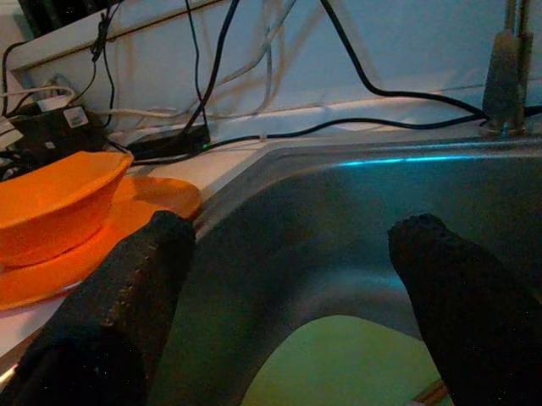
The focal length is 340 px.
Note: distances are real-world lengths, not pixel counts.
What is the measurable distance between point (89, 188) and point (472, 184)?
34.0cm

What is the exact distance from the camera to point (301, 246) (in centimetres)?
38.9

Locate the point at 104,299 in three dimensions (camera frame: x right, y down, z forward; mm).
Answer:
(-30, 18, 61)

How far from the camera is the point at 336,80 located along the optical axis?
433 millimetres

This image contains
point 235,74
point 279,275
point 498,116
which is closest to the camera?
point 498,116

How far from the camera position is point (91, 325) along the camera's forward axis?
0.184ft

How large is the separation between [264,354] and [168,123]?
420 mm

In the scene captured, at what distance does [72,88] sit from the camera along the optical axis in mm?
682

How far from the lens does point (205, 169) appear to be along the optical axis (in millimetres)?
459

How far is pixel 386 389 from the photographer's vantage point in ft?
0.977

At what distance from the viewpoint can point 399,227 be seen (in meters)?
0.097

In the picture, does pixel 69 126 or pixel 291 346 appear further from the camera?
pixel 69 126

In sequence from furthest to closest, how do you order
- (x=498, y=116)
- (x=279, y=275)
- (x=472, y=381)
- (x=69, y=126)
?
(x=69, y=126), (x=279, y=275), (x=498, y=116), (x=472, y=381)

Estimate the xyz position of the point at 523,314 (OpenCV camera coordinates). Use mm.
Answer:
(45, 20, 60)

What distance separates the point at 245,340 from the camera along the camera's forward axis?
0.336 meters

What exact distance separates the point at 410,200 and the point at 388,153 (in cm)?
5.5

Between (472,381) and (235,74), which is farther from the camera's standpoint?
(235,74)

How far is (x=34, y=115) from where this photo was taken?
629 millimetres

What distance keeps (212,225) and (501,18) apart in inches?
13.46

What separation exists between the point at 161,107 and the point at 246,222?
0.344 meters

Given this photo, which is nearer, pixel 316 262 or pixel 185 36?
pixel 316 262

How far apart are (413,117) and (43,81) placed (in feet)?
2.434

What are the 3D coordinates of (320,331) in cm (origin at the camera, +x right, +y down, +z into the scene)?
(5.4, 14.2, 36.5)
